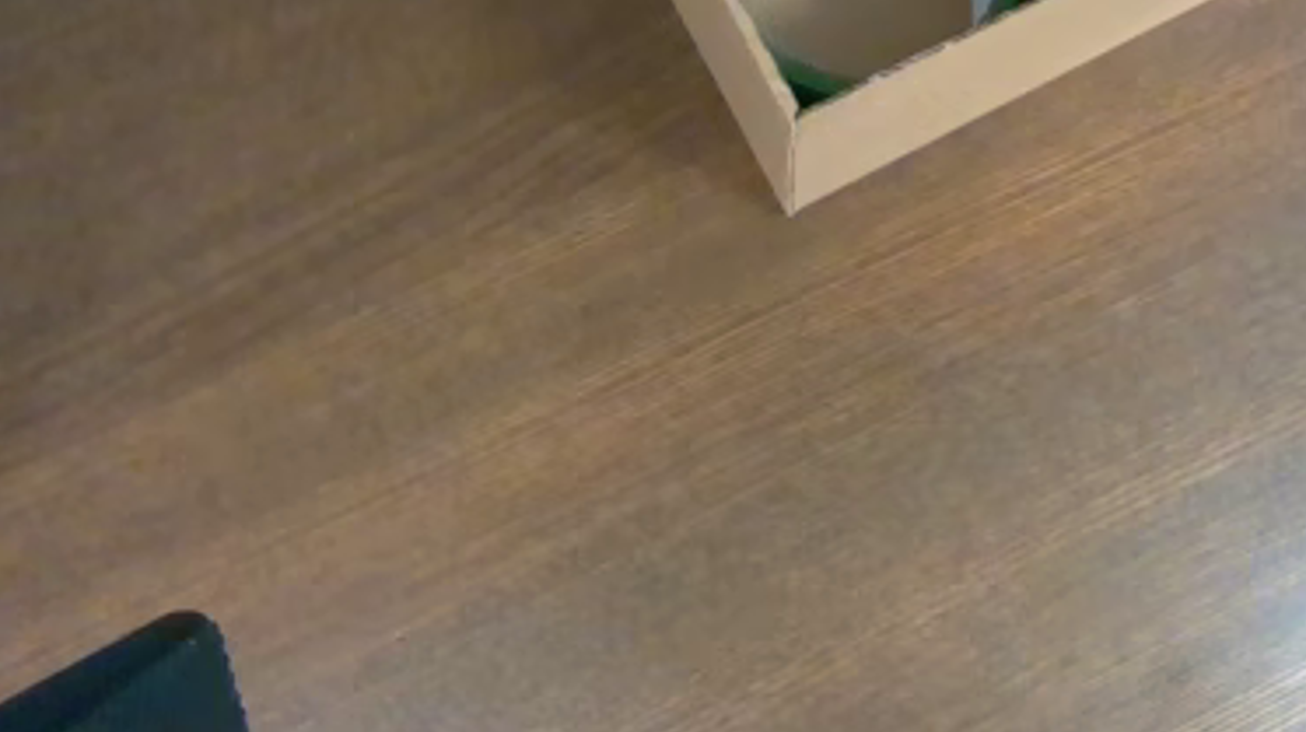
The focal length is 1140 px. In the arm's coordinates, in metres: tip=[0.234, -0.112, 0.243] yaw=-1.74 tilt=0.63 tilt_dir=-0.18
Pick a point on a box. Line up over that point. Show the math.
Box: at (1083, 1)
Spot straight below the gripper: (794, 524)
Offset right in the image ≈ 0.069 m
Offset up in the image ≈ 0.129 m
Image right, in the arm's axes = (cos(yaw), sin(yaw)) = (cos(-1.74), sin(-1.74)) = (-0.168, -0.986)
Image up, in the arm's axes = (-sin(yaw), cos(yaw)) = (0.986, -0.168)
Move = offset right × image right + offset up × image up = 0.069 × (-0.168, -0.986) + 0.129 × (0.986, -0.168) = (0.116, -0.090) m
Target = tip + move = (0.234, -0.112) + (0.116, -0.090) = (0.350, -0.202) m
Distance to move = √(0.116² + (-0.090)²) = 0.147 m
Lined up before the move (within 0.02 m)? 0.147 ≥ 0.02, so no
